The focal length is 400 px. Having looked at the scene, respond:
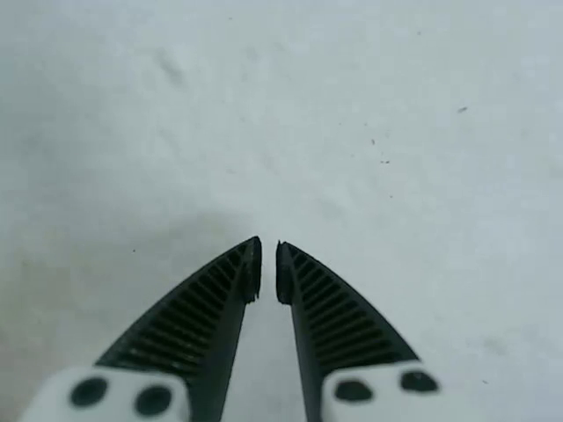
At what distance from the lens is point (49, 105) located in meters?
0.16

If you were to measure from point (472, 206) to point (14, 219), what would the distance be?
0.612 feet

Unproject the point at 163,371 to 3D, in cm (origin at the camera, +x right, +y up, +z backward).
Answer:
(-2.3, -3.4, -8.2)

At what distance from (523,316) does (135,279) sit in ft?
0.54

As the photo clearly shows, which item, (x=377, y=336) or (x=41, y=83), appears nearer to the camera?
(x=377, y=336)

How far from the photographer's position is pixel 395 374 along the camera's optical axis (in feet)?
0.26

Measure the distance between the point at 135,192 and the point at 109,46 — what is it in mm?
56

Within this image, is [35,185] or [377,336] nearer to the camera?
[377,336]

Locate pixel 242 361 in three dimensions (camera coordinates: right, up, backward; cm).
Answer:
(-1.5, -6.8, -17.4)

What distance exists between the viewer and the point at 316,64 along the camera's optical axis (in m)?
0.15

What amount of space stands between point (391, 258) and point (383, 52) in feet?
0.27

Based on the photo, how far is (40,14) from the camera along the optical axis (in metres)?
0.15

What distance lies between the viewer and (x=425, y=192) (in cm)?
15.9

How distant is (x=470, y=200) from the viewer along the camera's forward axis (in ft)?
0.52

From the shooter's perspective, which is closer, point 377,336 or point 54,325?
point 377,336

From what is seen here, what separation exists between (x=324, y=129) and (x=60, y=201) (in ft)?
0.36

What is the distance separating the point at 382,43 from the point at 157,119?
9.0 centimetres

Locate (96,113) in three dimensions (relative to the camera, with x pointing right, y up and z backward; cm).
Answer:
(-7.0, 3.6, -15.7)

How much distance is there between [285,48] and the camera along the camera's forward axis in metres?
0.15

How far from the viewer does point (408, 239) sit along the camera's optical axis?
0.16m

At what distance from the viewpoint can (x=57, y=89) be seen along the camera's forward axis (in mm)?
155
